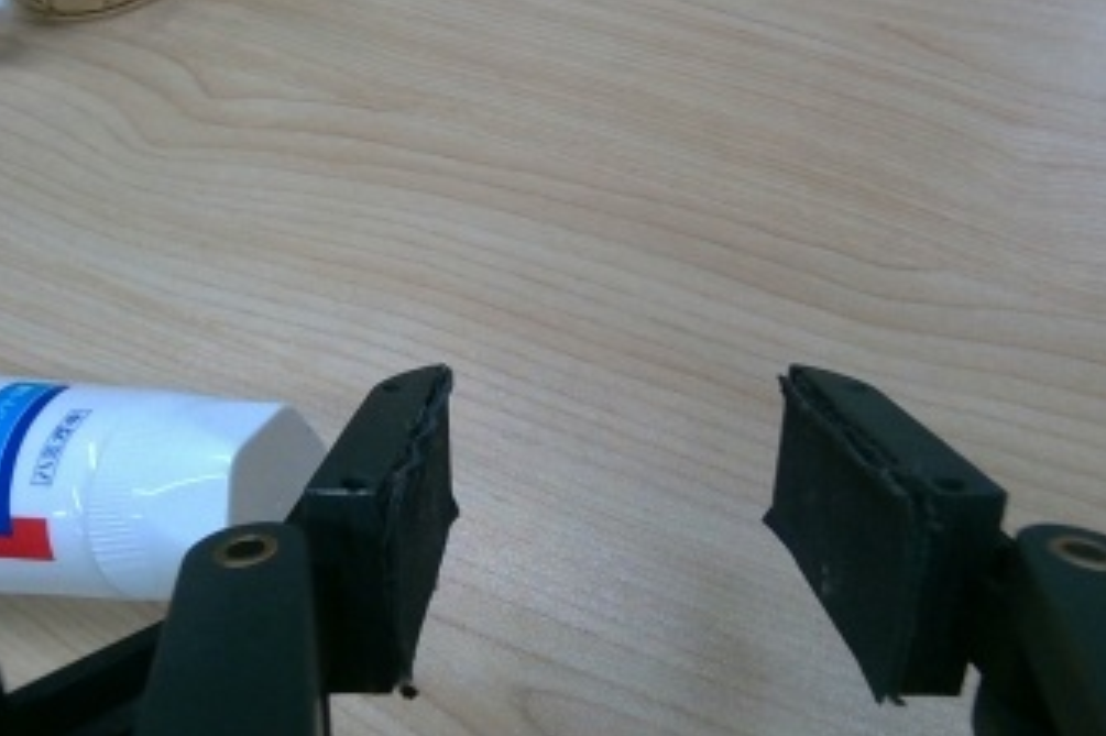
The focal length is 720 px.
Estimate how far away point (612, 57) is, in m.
0.228
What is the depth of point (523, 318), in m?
0.178
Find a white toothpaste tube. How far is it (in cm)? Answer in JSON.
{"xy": [41, 486], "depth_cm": 12.1}
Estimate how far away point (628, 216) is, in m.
0.193
